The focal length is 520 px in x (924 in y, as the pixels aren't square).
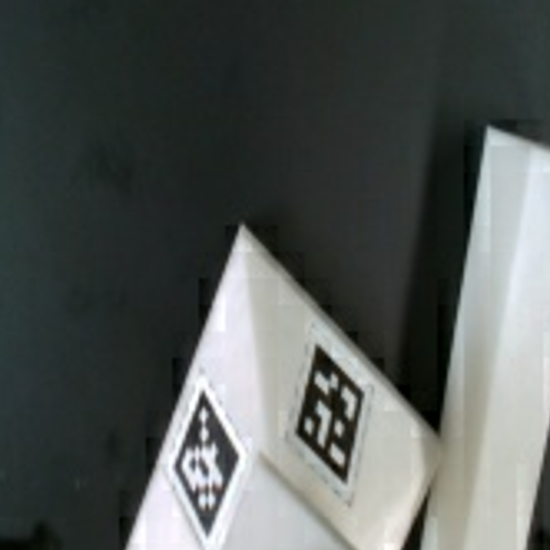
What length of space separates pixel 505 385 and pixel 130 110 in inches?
5.10

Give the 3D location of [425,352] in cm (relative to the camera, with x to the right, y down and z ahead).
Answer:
(5.5, 1.6, 19.3)

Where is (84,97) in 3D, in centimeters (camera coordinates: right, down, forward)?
(-6.3, -3.3, 17.4)

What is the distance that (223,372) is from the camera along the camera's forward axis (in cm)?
17.7

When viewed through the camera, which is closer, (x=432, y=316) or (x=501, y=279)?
(x=501, y=279)

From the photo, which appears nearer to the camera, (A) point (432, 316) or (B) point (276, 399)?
(B) point (276, 399)

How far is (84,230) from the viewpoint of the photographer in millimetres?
180

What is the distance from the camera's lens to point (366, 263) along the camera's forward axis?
0.613ft

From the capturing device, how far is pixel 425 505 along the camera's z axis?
196mm

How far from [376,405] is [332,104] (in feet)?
0.194

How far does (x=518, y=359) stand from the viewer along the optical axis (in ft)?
0.531

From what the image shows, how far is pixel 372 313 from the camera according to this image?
0.190 metres

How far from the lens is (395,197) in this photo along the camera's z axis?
0.604ft

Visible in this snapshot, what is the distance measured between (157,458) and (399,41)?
4.70 inches

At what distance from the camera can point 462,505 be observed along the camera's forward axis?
173 millimetres

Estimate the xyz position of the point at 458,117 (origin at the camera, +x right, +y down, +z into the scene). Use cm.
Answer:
(6.2, -3.0, 18.1)

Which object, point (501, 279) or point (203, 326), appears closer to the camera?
point (501, 279)

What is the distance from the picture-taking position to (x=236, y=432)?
0.573ft

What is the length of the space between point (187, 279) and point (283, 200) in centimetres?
3.7

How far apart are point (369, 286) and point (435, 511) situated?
0.051m

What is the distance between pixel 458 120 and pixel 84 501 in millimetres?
156
